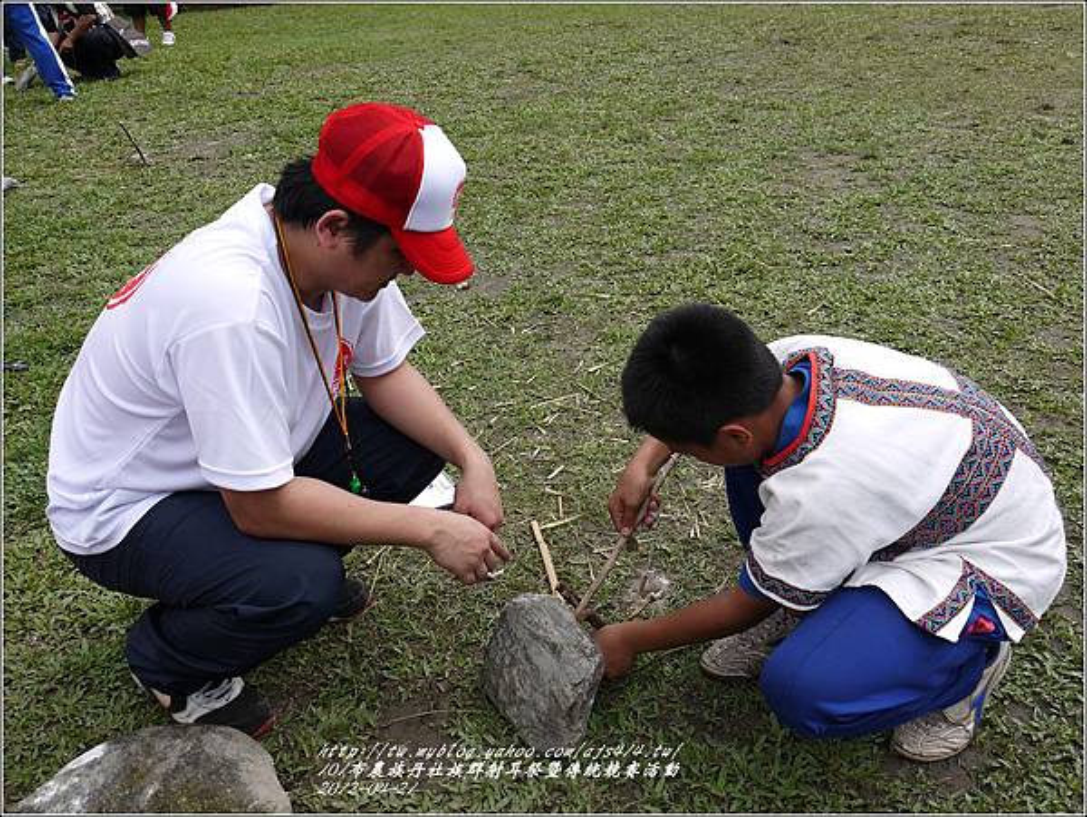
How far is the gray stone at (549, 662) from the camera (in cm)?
229.9
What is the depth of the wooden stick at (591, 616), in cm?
268.5
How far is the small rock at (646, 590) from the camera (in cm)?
274.6
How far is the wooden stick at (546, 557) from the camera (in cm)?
284.3
